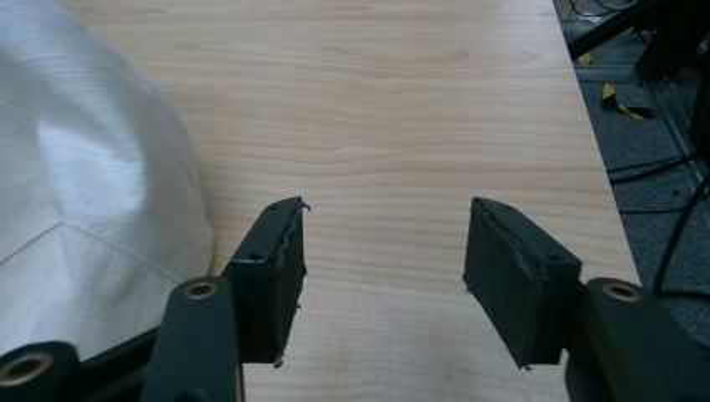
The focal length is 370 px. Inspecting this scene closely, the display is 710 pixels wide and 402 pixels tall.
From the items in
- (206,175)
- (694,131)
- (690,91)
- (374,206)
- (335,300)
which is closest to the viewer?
(335,300)

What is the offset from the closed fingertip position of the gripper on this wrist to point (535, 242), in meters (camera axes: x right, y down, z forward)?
(0.028, 0.002, -0.038)

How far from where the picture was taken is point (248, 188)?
185mm

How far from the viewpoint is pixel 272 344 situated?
73mm

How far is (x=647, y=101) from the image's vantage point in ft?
3.726

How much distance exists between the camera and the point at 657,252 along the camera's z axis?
889 mm

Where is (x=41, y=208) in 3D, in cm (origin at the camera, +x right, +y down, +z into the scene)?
(-15.8, 0.4, 18.2)

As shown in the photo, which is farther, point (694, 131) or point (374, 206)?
point (694, 131)

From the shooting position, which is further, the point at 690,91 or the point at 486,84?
the point at 690,91

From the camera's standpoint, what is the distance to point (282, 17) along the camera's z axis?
11.36 inches

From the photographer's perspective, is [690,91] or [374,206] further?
[690,91]

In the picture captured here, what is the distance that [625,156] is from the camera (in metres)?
1.046

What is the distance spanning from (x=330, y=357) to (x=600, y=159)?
6.27 inches

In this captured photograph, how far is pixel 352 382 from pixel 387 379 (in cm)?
1.2

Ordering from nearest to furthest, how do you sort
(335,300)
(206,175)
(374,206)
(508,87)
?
(335,300)
(374,206)
(206,175)
(508,87)

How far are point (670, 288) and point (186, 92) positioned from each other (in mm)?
1072

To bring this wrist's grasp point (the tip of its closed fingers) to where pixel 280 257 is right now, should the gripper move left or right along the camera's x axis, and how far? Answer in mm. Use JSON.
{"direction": "left", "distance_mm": 24}

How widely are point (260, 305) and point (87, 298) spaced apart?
0.093 m

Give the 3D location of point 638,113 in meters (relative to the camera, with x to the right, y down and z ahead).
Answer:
(0.880, -0.271, 1.117)

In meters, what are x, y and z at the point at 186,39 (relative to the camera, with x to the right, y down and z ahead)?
(-0.130, -0.125, 0.280)

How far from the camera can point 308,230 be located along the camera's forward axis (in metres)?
0.168

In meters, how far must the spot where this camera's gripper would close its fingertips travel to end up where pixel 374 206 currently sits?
0.061

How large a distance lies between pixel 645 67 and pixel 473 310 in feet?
4.572

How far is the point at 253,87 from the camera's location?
23.6cm

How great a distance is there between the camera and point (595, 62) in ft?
4.021

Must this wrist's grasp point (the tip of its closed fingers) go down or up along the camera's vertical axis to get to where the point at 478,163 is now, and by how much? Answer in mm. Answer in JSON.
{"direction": "up", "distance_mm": 25}

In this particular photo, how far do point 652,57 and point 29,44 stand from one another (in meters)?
1.466
